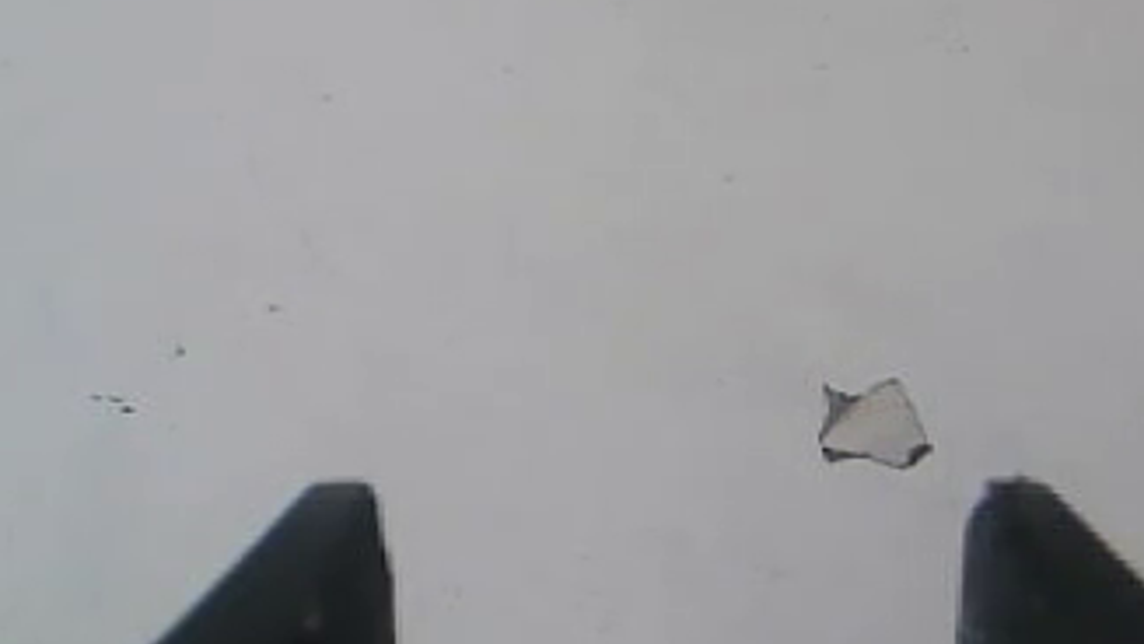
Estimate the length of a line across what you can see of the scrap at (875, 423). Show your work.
Physical span ~ 1.9 cm
Edges: (823, 423), (921, 423)
Span in the image = 921 - 823 = 98 px
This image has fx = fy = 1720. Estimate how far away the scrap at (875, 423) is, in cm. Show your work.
Depth = focal length * physical span / span in the image = 1720 * 1.9 / 98 = 33.3 cm
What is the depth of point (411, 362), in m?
0.350
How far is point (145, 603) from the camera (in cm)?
28.5
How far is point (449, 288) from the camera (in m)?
0.368
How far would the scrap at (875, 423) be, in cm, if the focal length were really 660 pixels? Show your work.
Depth = focal length * physical span / span in the image = 660 * 1.9 / 98 = 12.8 cm
